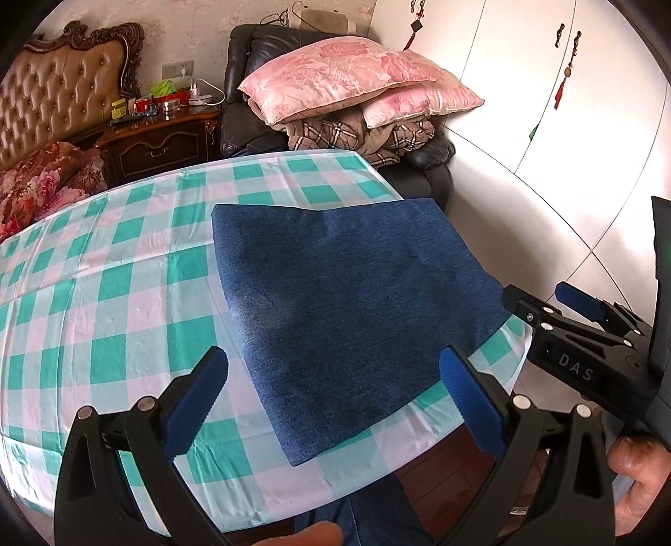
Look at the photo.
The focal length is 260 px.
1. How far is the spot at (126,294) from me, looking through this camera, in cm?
24.5
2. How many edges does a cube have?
A cube has twelve edges.
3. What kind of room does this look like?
It looks like a bedroom, with a headboard, a nightstand and white cupboards.
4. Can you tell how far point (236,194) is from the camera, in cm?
40.3
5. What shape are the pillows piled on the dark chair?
Roughly rectangular and puffy
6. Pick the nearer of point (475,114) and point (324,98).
point (324,98)
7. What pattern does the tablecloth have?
It has a checked pattern in green, white and pale pink.
